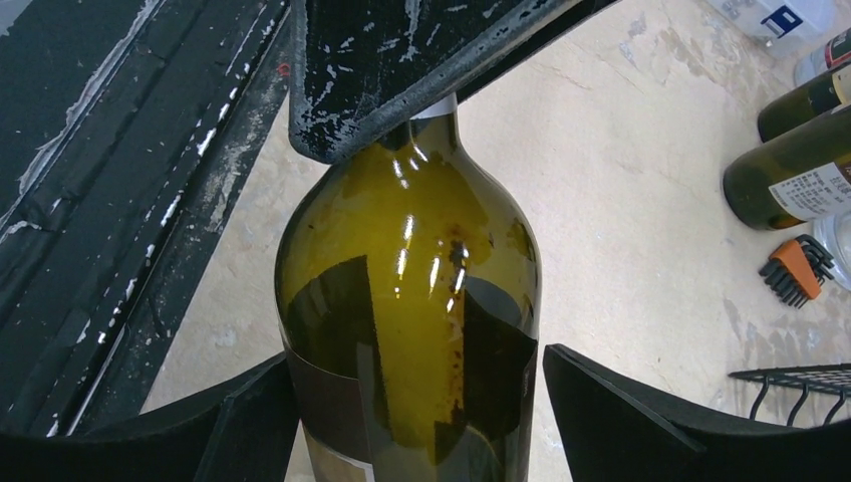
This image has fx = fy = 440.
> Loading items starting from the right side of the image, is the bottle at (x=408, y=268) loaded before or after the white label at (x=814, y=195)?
after
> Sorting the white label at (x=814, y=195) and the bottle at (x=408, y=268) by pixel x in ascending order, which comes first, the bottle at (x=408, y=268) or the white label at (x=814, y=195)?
the bottle
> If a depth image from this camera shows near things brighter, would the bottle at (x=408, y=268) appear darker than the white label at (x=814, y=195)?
no
